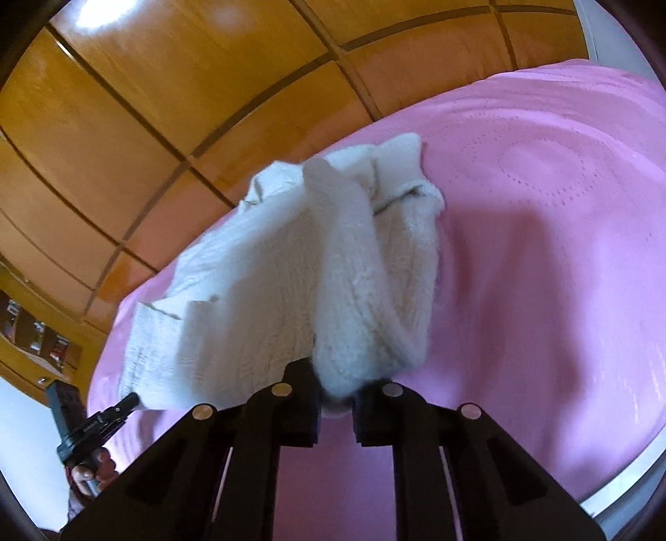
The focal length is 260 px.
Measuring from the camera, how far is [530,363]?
0.114 m

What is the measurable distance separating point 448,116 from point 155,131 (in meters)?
0.568

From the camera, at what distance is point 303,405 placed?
7.6cm

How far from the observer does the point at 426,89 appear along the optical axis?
1.292 feet

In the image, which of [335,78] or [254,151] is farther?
[254,151]

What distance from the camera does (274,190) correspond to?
0.405 metres

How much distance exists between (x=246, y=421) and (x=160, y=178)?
62.6 cm

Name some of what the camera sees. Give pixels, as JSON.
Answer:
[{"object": "wooden shelf", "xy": [38, 333]}]

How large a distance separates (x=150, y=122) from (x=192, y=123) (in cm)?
10.5

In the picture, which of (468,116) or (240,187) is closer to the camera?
(468,116)

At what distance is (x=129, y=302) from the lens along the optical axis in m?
0.710

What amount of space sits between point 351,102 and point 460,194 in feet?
1.131

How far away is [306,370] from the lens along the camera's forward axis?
95 millimetres

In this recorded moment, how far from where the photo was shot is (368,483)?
12.5 cm

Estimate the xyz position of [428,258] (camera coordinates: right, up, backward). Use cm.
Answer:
(6.8, 1.5, -17.3)

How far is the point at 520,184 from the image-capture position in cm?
17.8

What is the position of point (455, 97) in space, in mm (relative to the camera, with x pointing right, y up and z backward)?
(229, 342, -350)

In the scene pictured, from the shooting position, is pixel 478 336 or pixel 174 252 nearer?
pixel 478 336
